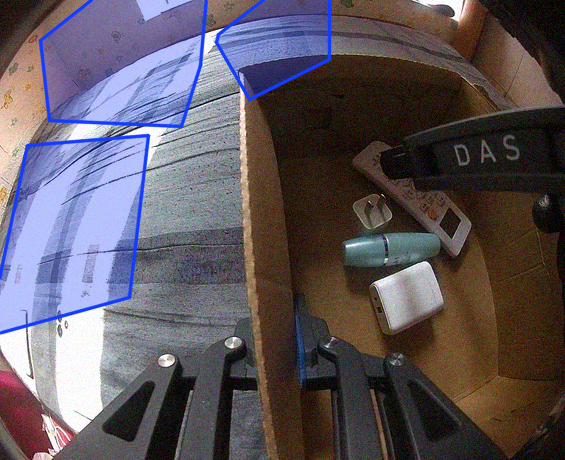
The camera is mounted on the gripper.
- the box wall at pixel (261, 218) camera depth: 9 centimetres
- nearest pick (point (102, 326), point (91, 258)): Point (102, 326)
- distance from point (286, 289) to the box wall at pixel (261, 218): 3 centimetres
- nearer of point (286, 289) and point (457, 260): Point (286, 289)
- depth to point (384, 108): 16 centimetres
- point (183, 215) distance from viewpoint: 21 centimetres
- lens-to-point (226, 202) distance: 21 centimetres
